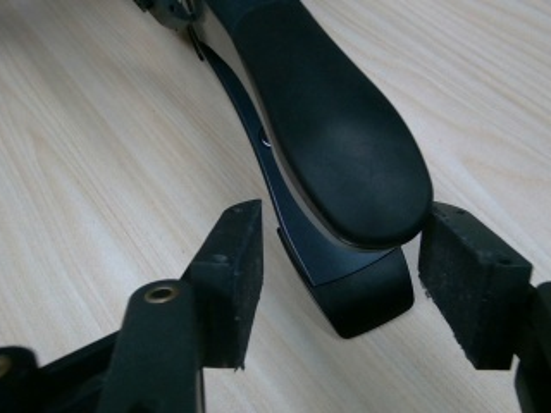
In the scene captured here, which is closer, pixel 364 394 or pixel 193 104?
pixel 364 394

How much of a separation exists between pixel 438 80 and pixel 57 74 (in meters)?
0.247

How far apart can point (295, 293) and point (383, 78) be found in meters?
0.140

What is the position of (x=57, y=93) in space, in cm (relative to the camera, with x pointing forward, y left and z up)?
(25.6, 14.1, 7.3)

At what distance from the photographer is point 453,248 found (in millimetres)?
78

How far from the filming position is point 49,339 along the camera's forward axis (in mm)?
193

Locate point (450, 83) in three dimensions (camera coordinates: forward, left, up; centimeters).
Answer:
(21.6, -10.5, 7.4)

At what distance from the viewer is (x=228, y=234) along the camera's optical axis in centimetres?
8.2

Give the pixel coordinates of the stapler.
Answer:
(333, 147)

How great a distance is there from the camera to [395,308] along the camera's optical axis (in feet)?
0.545

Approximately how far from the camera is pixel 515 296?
6.6cm

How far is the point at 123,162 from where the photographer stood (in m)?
0.227

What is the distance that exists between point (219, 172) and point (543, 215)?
17.3cm

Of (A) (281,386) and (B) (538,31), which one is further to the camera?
(B) (538,31)

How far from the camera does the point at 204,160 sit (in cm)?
21.9

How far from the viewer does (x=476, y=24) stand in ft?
0.757

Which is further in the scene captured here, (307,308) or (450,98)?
(450,98)

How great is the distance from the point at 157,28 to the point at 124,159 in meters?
0.104
